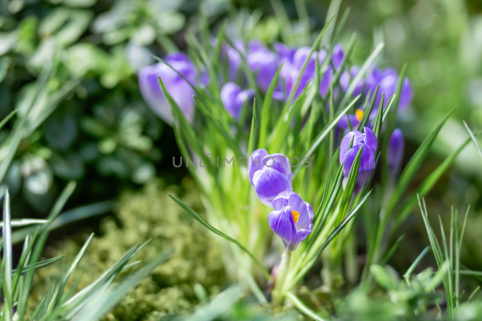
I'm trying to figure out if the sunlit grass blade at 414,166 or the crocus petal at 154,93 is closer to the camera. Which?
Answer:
sunlit grass blade
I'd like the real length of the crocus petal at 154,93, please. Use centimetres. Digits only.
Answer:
4.8
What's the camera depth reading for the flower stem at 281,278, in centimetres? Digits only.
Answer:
36.6
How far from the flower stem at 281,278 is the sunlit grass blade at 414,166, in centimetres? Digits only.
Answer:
11.7
